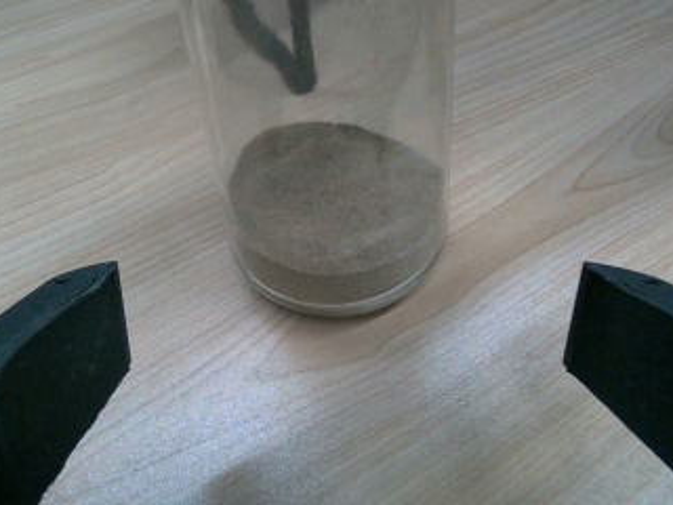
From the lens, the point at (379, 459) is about 132 millimetres away.
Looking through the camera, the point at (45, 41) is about 305 millimetres away.
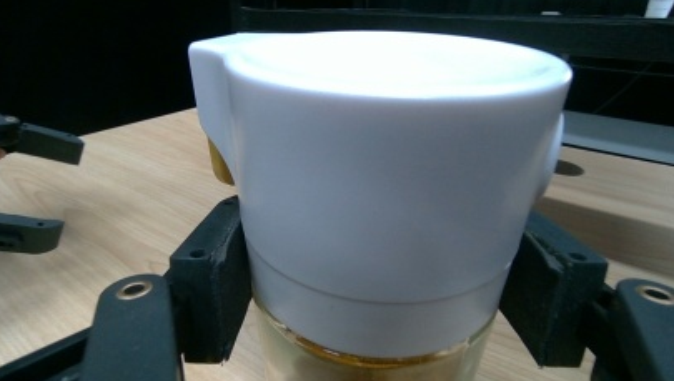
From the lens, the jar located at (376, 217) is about 54 millimetres away.
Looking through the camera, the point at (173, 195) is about 306 millimetres away.
